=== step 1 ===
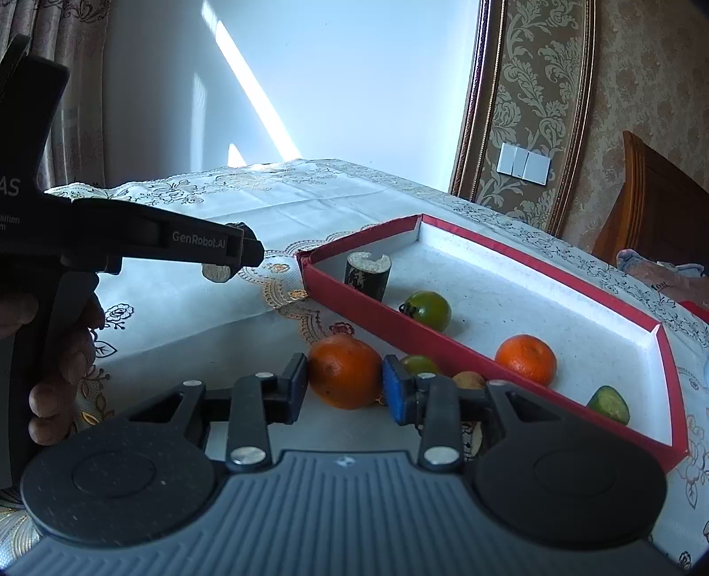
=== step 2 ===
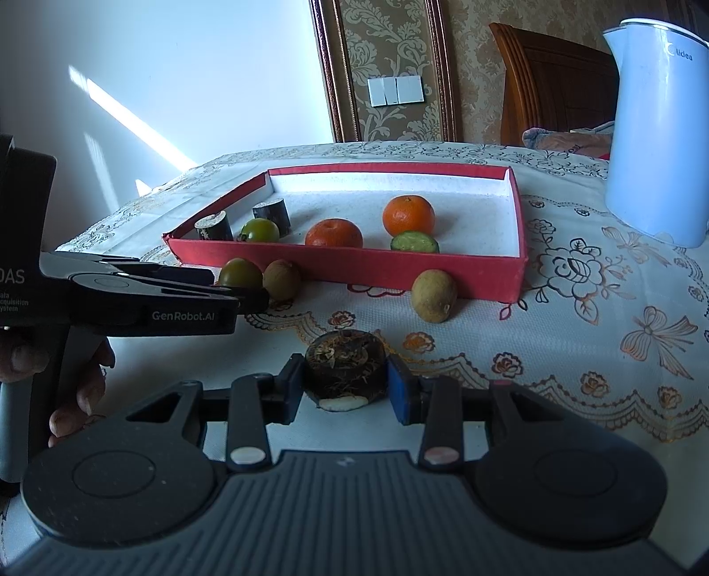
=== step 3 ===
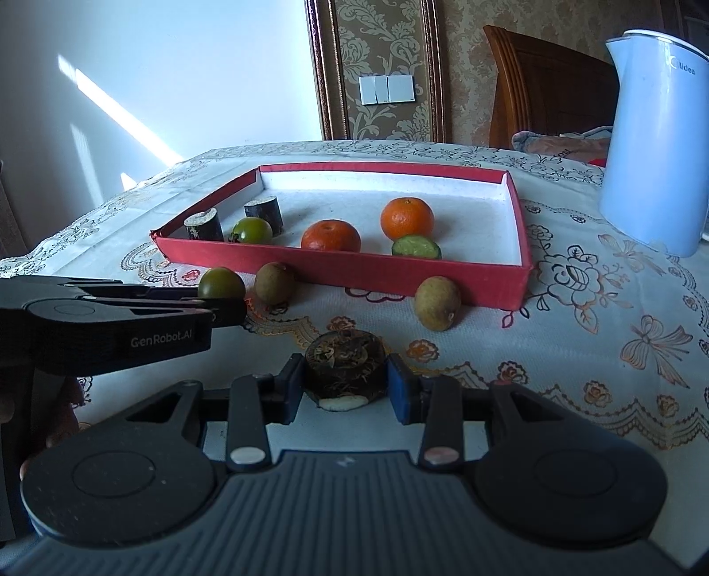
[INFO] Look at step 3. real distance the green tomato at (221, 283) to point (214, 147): 0.87 meters
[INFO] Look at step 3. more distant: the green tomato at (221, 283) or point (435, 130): point (435, 130)
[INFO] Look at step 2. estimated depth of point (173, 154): 0.90 meters
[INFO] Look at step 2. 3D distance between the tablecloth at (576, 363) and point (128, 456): 0.19 meters
